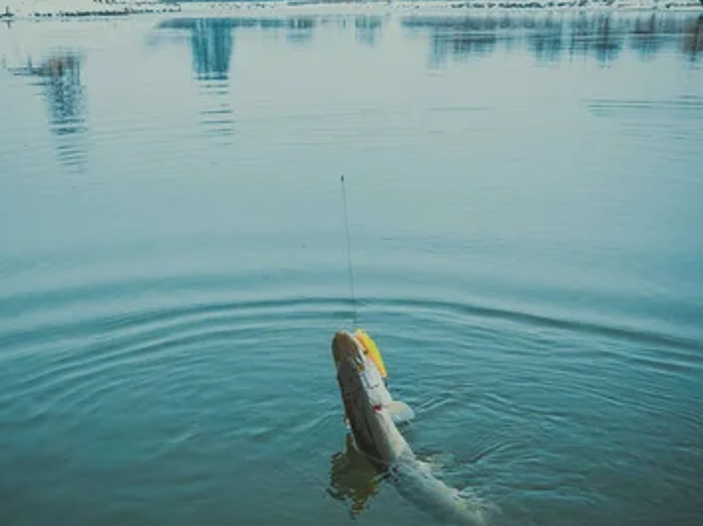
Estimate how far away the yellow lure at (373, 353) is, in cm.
489.6
